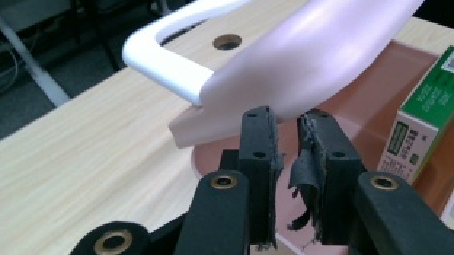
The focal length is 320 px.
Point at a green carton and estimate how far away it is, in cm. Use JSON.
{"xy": [431, 114], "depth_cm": 20.8}
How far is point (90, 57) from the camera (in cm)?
165.0
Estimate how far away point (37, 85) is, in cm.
152.8
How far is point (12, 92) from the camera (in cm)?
150.3
